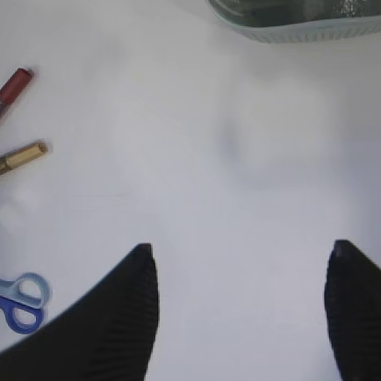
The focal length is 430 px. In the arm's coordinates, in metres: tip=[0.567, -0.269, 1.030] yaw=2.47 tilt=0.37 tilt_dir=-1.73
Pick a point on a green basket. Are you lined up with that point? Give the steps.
Green basket: at (319, 0)
Going straight down, the gripper lands at: (286, 165)
Error right in the image ≈ 0.023 m
Error up in the image ≈ 0.130 m
Image right, in the arm's axes = (cos(yaw), sin(yaw)) = (cos(2.47), sin(2.47)) = (-0.783, 0.622)
Image up, in the arm's axes = (-sin(yaw), cos(yaw)) = (-0.622, -0.783)
Move = error right × image right + error up × image up = 0.023 × (-0.783, 0.622) + 0.130 × (-0.622, -0.783) = (-0.099, -0.087) m
Target = tip + move = (0.567, -0.269) + (-0.099, -0.087) = (0.468, -0.356) m
Length of the move = √((-0.099)² + (-0.087)²) = 0.132 m
Lined up (within 0.02 m)? 0.132 ≥ 0.02, so no
